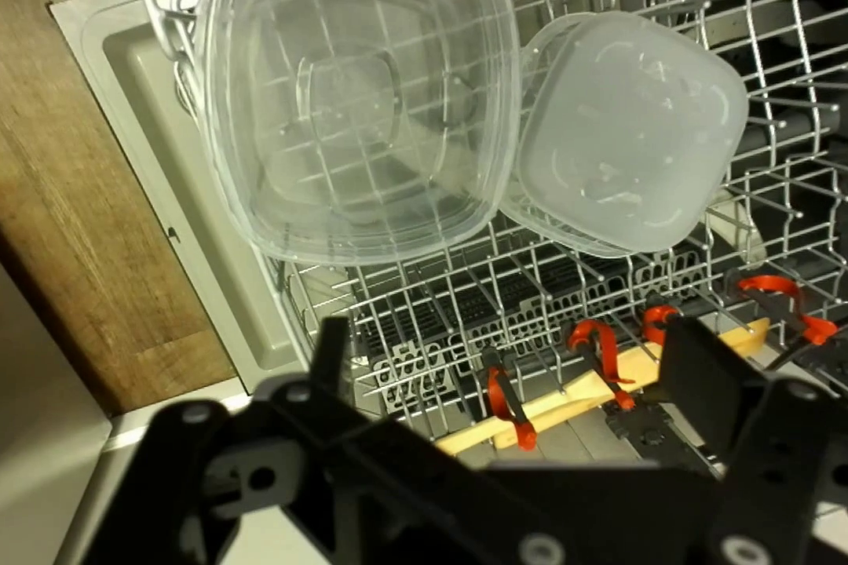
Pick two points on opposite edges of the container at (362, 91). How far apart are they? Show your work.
Real size ≈ 17.5 cm
Edges: (203, 132), (517, 132)
Apparent size = 517 - 203 = 314 px
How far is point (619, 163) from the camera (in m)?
0.384
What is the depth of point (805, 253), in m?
0.580
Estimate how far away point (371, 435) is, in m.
0.095
